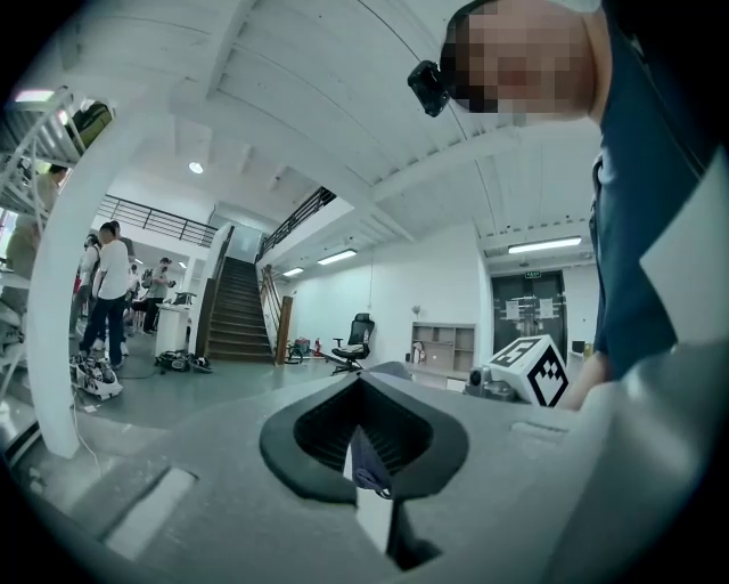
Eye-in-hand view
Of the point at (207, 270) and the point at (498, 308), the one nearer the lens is the point at (207, 270).
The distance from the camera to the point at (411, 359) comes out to 2.43 m.
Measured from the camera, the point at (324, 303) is 4.47 m away.
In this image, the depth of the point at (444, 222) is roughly 2.50 m.
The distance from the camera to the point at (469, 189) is 1.76 m.
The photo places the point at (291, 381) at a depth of 2.19 m.
